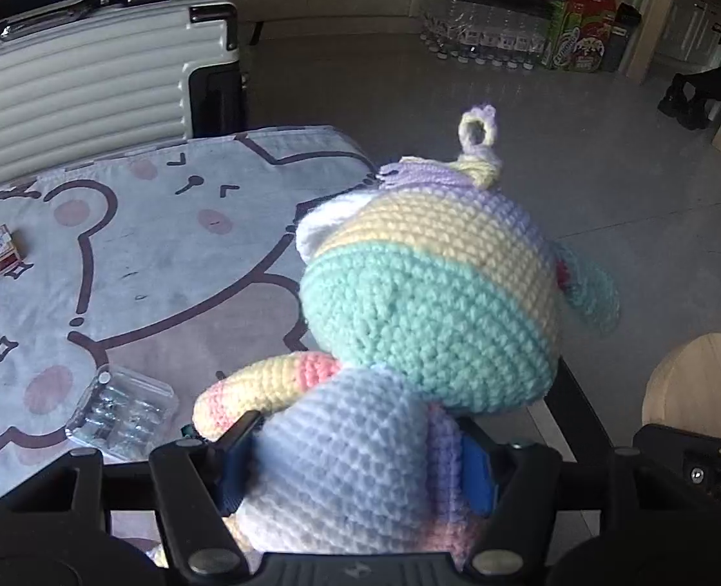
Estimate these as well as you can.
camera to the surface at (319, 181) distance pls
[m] roughly 0.538 m
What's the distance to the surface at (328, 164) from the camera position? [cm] roughly 56.2 cm
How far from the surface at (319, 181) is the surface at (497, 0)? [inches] roughly 42.0 in
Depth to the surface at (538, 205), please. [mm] roughly 867 mm
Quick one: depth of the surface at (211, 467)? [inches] roughly 4.0 in
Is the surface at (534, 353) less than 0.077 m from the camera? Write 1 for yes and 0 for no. 0
